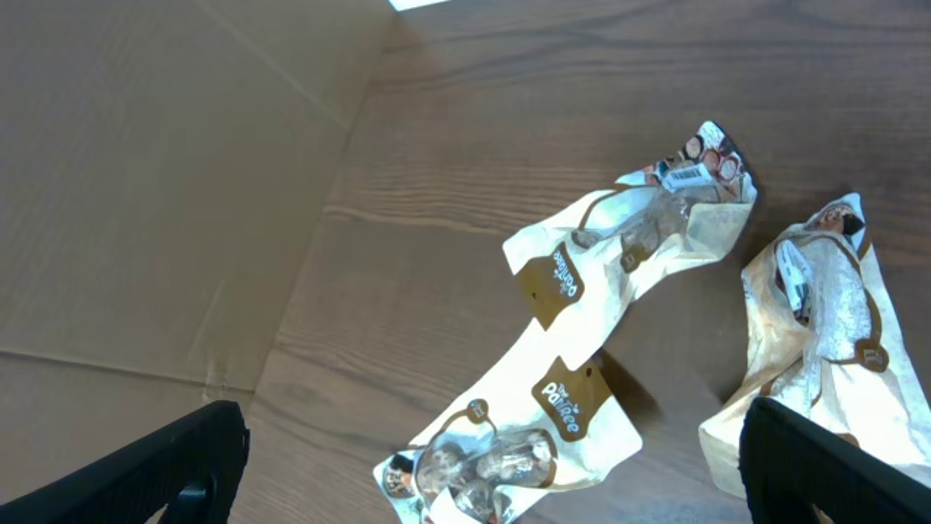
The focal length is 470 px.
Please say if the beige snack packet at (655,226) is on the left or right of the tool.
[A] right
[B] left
A
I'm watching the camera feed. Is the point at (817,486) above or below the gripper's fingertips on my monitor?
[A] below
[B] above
A
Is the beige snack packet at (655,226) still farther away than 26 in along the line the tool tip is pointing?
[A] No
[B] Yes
A
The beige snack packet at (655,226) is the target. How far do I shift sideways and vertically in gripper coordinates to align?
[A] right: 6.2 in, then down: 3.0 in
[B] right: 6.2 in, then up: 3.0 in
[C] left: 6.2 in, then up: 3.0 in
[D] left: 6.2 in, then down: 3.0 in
A
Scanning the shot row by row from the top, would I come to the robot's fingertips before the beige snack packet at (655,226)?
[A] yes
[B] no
B
